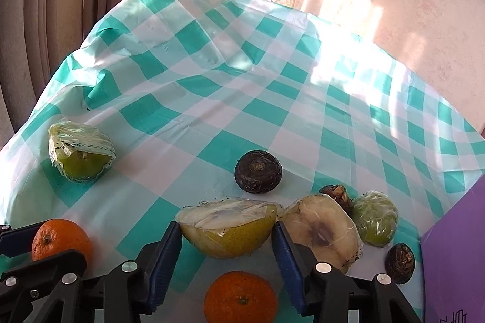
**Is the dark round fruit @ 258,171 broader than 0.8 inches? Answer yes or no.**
Yes.

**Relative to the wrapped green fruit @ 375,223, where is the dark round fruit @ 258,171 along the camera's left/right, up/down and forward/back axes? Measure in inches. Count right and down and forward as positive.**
-4.1, -1.8, 0.8

